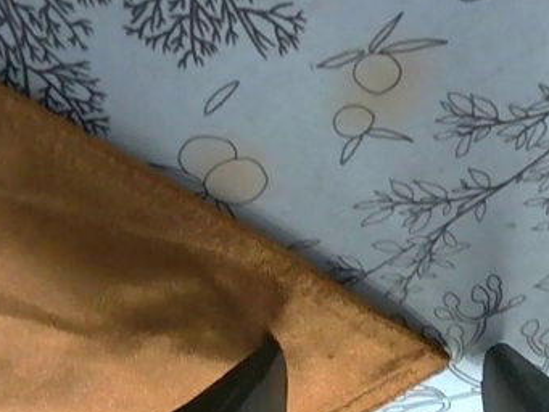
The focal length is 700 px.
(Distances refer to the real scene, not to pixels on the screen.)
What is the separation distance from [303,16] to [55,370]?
0.329 ft

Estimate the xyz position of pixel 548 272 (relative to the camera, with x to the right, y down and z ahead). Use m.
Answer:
(0.051, 0.012, 0.124)

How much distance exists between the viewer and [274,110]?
0.106 metres

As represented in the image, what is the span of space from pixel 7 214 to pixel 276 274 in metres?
0.046

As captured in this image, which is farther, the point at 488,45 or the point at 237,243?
the point at 237,243

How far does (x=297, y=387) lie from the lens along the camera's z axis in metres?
0.156

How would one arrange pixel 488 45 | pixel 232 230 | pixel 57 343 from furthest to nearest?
1. pixel 57 343
2. pixel 232 230
3. pixel 488 45

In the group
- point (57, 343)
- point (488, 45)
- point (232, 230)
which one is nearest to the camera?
point (488, 45)

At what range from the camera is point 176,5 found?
0.316 ft

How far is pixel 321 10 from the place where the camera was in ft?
0.310

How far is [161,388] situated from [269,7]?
0.097m

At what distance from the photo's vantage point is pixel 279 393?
0.138 metres

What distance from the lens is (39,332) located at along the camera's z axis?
14.7cm

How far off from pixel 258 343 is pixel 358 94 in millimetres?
64

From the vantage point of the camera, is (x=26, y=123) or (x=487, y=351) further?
(x=487, y=351)

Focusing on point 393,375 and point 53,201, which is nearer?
point 53,201

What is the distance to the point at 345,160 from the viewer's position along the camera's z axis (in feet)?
0.364

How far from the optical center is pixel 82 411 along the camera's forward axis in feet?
0.553

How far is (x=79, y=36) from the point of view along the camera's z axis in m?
0.101

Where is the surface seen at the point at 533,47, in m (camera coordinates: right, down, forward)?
(0.036, -0.022, 0.094)

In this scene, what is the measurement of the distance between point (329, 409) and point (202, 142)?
8.0cm

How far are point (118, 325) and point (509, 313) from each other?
0.258 ft

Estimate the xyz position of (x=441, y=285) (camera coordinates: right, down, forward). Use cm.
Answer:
(3.2, 1.5, 13.0)
